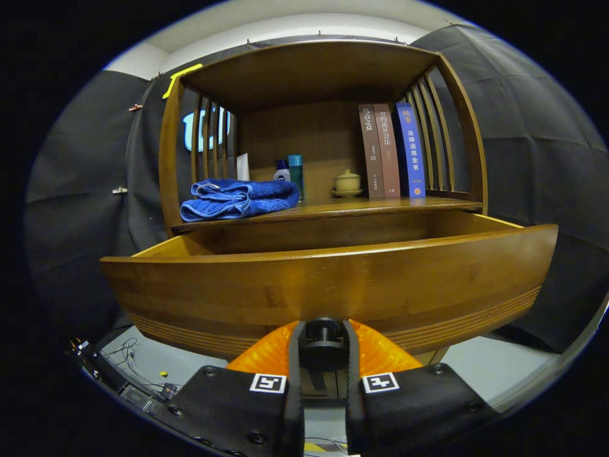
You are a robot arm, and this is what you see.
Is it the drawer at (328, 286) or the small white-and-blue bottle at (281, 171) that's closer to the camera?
the drawer
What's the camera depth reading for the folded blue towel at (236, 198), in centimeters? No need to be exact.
30 cm
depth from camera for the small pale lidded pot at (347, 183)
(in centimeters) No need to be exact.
50 cm
